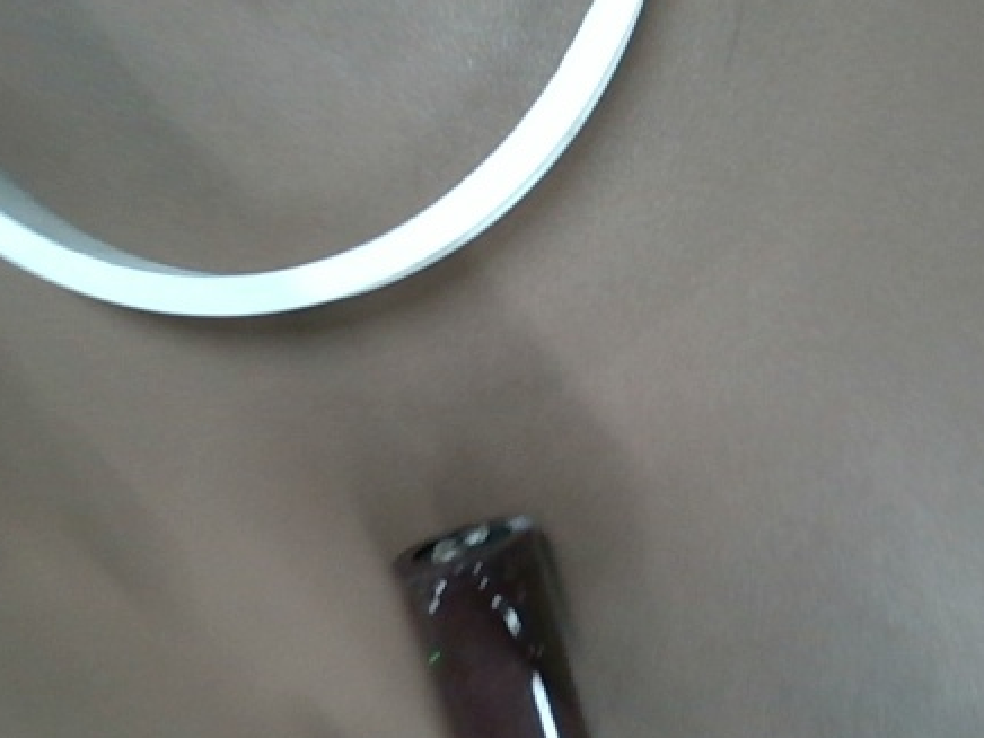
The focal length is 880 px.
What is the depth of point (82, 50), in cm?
17.2
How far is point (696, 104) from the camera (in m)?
0.166
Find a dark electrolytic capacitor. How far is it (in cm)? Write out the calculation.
Position in the image: (477, 581)
Edges: (443, 702), (567, 662)
Apparent span = sqrt((567 - 443)^2 + (702 - 662)^2) = 130 px
Physical span: about 2.7 cm
Depth = focal length * physical span / apparent span = 880 * 2.7 / 130 = 18.3 cm
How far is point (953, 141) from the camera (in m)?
0.165
